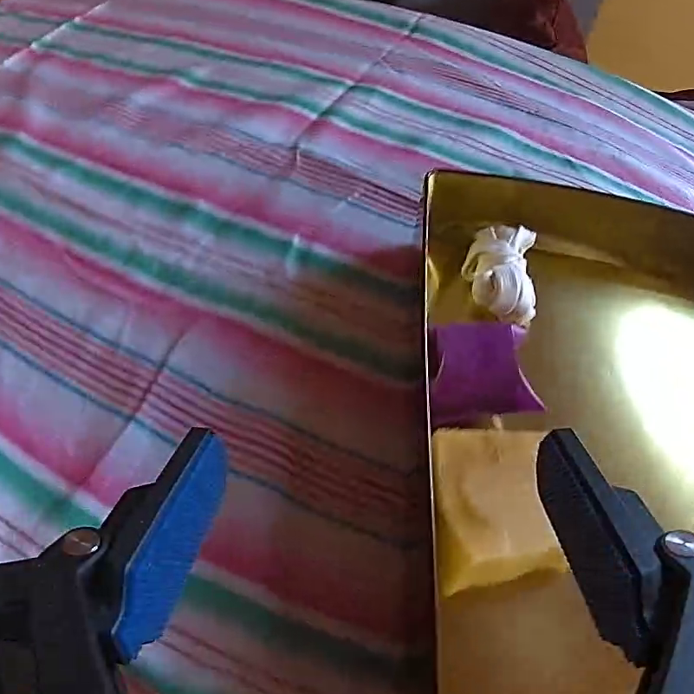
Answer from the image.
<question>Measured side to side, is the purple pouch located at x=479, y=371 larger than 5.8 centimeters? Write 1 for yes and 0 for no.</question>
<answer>0</answer>
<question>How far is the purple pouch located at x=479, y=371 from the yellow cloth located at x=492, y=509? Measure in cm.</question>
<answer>6.1 centimeters</answer>
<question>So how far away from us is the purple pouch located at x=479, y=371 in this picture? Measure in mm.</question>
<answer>221 millimeters</answer>
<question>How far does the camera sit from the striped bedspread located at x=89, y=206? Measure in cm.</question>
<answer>29.2 centimeters</answer>
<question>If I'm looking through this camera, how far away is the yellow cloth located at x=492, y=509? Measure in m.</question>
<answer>0.182 meters</answer>
